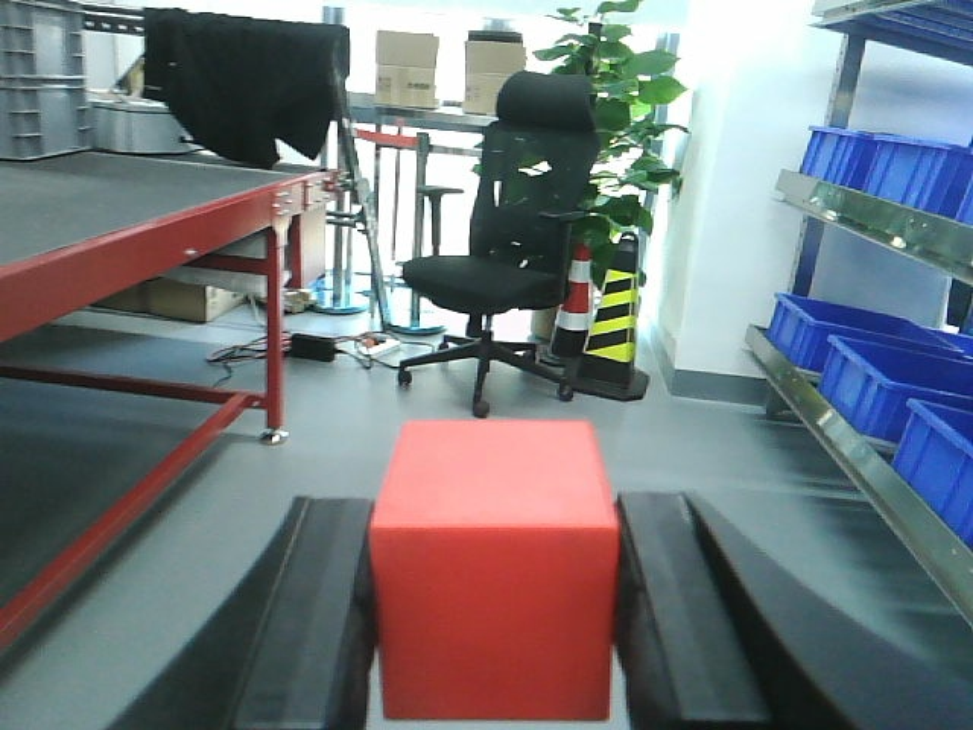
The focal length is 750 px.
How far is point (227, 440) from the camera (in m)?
2.306
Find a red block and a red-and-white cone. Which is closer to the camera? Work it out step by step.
Red block: at (494, 531), depth ≈ 9.2 cm
Red-and-white cone: at (572, 320), depth ≈ 314.8 cm
Comparison: 9.2 < 314.8
Closer: red block
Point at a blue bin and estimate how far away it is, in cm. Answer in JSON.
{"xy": [934, 457], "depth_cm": 151.5}
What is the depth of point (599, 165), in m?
3.197
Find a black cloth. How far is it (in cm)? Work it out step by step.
Location: (248, 82)
Endpoints: (145, 81), (333, 100)
Apparent size = √((333 - 145)² + (100 - 81)²) = 189 px
True size ≈ 59.3 cm
Distance = focal length · true size / apparent size = 750 · 59.3 / 189 = 235.3 cm
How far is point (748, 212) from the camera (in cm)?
265.6
